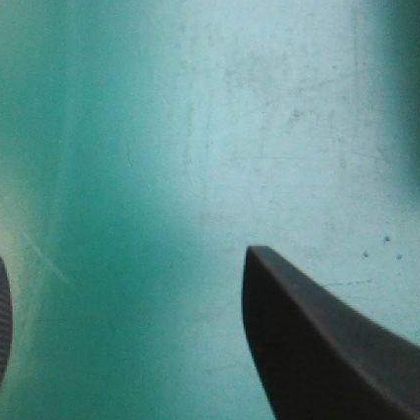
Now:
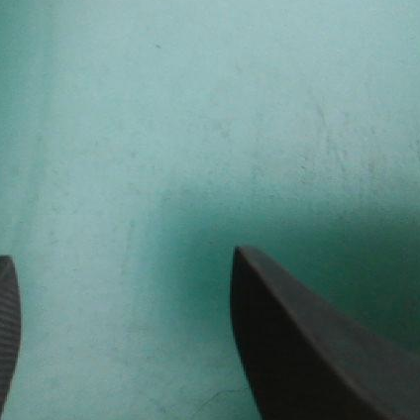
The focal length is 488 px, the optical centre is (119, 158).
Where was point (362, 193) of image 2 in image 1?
out of view
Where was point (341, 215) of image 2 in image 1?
out of view
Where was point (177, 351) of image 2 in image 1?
[257, 242]
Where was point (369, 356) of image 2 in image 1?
on the gripper
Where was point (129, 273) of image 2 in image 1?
[188, 162]
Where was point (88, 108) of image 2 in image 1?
out of view
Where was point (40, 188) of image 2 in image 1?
[76, 83]
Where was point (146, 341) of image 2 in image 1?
[216, 233]
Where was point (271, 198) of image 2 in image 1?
[382, 44]
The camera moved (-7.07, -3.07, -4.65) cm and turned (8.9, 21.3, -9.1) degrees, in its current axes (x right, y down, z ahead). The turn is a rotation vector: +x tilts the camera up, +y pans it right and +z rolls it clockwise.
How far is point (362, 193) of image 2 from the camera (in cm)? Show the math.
Match in image 1: out of view, so can't triangulate
Depth by eye ≈ 38.0 cm
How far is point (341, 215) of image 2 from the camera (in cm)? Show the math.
Match in image 1: out of view, so can't triangulate
Depth by eye ≈ 36.9 cm
